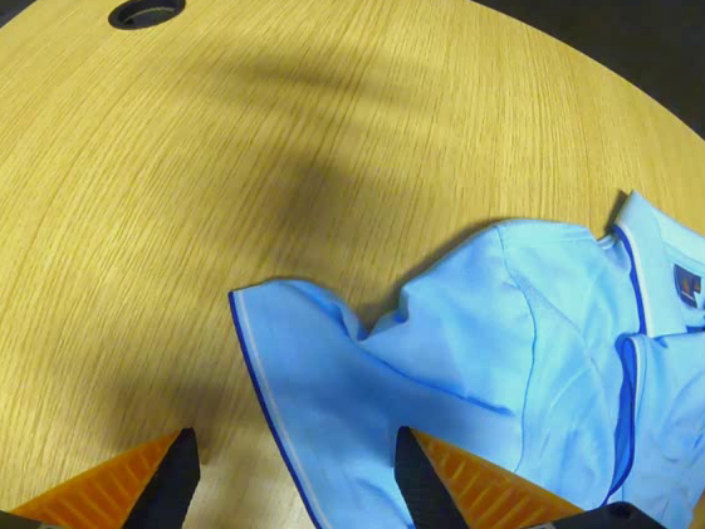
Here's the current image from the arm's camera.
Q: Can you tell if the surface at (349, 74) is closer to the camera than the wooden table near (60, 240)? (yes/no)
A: no
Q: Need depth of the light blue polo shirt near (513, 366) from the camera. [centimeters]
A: 16.7 cm
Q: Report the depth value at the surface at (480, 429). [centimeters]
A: 15.2 cm
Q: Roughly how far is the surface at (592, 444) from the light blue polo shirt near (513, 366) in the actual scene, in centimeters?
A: 7.9 cm
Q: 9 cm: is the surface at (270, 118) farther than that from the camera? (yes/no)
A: yes
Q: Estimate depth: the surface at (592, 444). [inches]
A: 6.6 in
